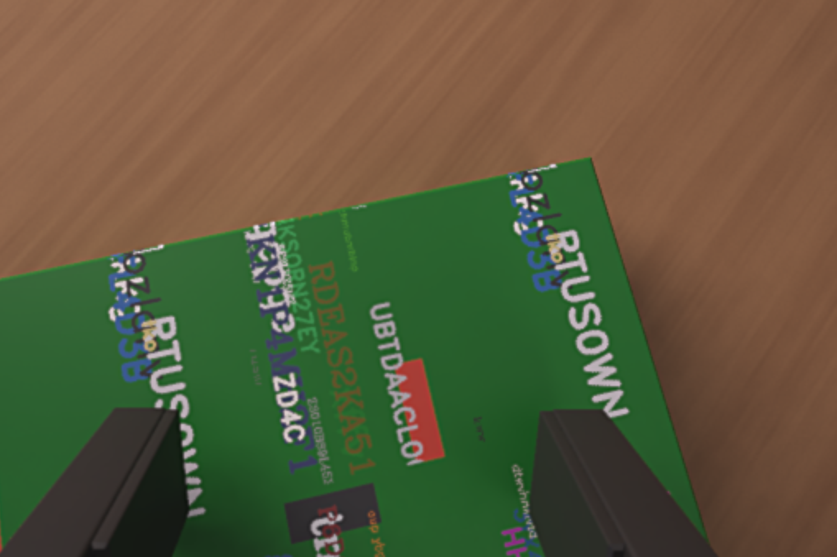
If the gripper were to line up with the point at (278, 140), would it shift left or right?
Left.
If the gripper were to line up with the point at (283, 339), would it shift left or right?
Left.
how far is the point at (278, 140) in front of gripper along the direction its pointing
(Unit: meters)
0.064 meters.
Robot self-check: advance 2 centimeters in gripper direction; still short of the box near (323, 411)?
No.
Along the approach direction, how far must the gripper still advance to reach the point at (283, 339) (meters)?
0.016 meters.
